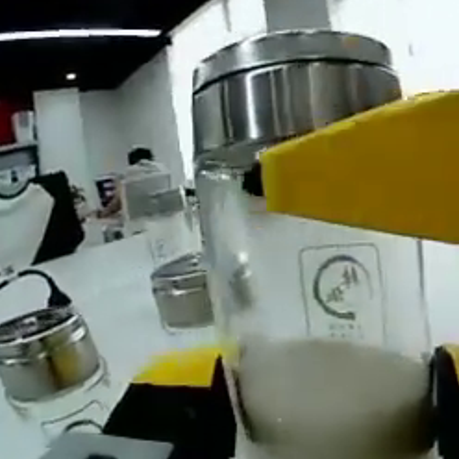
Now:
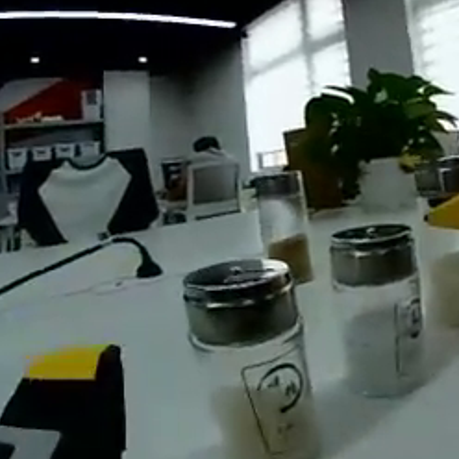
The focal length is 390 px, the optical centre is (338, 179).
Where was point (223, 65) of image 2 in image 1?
[150, 75]
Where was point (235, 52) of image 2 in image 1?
[162, 60]
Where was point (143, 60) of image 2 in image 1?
[71, 76]
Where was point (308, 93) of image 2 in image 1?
hidden
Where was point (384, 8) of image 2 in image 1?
[305, 2]
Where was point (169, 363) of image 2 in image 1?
hidden
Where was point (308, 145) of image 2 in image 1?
hidden
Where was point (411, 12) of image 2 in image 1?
[333, 3]
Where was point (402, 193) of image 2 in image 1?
hidden
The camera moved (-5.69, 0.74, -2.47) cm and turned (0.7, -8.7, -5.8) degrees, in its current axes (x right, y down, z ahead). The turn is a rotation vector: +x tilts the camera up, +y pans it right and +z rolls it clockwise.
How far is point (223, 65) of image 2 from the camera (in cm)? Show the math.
In image 1: (150, 75)
Lens distortion: too large to triangulate
Depth by eye ≈ 470.8 cm
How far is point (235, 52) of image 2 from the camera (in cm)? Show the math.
In image 1: (162, 60)
Lens distortion: too large to triangulate
Depth by eye ≈ 445.5 cm
